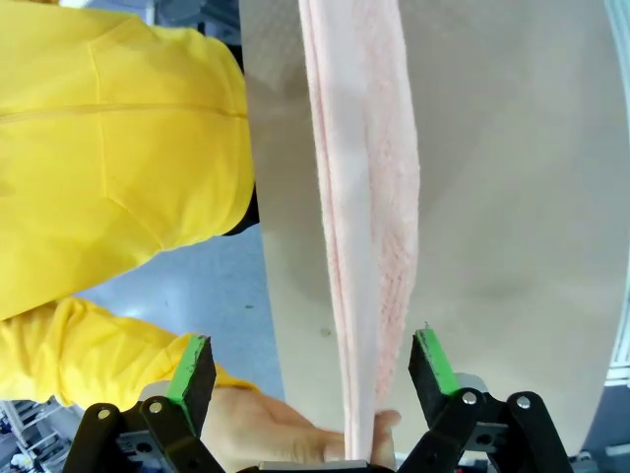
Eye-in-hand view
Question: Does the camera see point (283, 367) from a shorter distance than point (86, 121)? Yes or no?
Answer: No

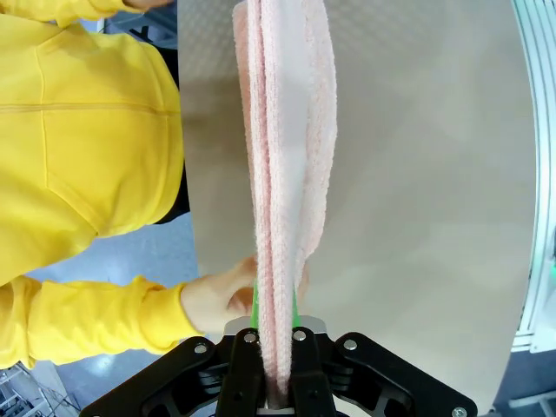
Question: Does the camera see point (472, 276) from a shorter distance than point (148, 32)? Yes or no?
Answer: Yes

